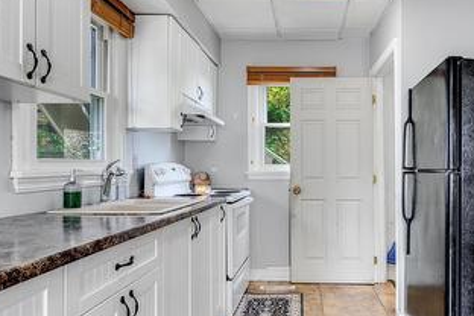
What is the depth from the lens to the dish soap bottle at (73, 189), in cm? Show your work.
Edge pixels: (72, 170), (72, 208)
Real span parallel to the image plane ~ 18.4 cm
Span in the image = 208 - 170 = 38 px
Focal length ~ 420 px
Depth = focal length * real span / span in the image = 420 * 18.4 / 38 = 203.4 cm
